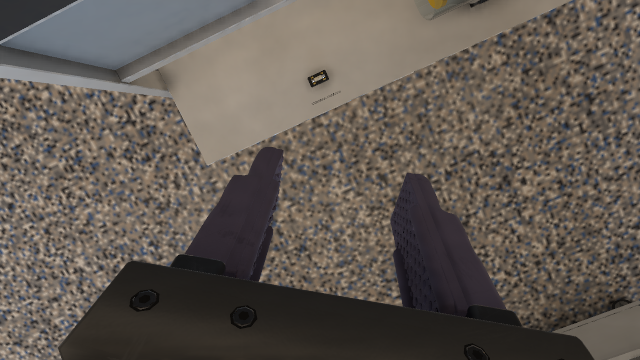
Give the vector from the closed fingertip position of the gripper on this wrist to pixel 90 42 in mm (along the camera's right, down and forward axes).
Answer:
(-391, -232, 388)

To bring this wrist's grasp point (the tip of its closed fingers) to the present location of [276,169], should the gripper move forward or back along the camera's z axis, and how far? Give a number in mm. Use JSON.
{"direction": "back", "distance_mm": 24}

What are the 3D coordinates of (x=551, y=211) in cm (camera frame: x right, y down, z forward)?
(123.2, 16.8, 173.1)

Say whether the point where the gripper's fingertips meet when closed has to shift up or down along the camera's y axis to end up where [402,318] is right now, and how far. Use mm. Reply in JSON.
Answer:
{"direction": "down", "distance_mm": 24}

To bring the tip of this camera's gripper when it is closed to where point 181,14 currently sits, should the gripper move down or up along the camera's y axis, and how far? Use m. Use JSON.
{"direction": "up", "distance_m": 0.300}

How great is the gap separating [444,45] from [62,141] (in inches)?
73.49

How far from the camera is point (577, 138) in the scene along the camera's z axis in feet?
5.43

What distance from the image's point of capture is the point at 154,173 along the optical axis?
5.629 feet

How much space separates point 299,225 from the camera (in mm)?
1762

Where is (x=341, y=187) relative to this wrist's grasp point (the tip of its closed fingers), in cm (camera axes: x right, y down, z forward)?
(10.4, 3.7, 156.5)

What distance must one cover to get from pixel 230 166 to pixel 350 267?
0.85 m

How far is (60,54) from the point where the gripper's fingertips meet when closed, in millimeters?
618

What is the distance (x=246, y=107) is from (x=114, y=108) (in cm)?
112.8

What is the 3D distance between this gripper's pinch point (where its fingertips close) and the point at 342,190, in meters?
1.57

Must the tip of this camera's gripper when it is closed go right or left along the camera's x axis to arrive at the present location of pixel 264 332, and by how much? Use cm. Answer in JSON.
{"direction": "left", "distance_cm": 1.9}

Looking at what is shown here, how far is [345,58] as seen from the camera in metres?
0.89

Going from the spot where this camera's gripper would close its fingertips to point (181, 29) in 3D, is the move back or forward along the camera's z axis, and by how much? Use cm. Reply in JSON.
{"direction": "forward", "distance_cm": 48.9}

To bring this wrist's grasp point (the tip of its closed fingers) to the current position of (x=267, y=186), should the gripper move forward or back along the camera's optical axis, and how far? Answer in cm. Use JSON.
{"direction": "back", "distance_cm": 3.7}

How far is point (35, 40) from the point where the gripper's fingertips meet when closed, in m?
0.56

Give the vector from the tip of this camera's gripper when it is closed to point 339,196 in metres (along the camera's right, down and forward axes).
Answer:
(0.094, 0.085, 1.575)
